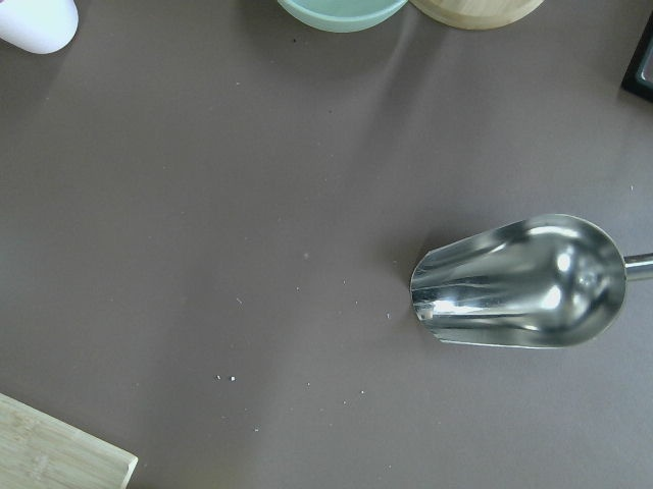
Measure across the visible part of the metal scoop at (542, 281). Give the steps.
True span: about 15.1 cm
Edges: (411, 281), (625, 281)
Span in pixels = 625 - 411 = 214 px
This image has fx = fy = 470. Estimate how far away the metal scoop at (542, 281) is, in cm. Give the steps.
Distance from the camera = focal length * true span / span in pixels = 470 * 15.1 / 214 = 33.2 cm
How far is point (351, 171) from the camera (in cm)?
38.0
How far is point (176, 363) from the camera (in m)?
0.369
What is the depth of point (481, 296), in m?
0.355
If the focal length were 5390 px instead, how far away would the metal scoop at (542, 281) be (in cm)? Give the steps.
Distance from the camera = focal length * true span / span in pixels = 5390 * 15.1 / 214 = 380.3 cm
